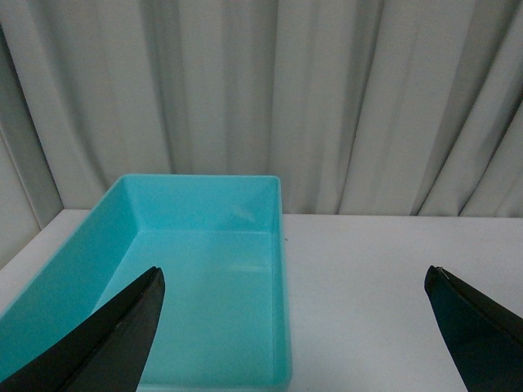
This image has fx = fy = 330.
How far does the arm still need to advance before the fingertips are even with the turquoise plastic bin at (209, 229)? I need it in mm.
Roughly 361 millimetres.
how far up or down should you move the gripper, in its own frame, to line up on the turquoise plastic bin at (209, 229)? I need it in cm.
23.7 centimetres down.
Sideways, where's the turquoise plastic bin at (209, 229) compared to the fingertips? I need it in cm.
9.2 centimetres left.
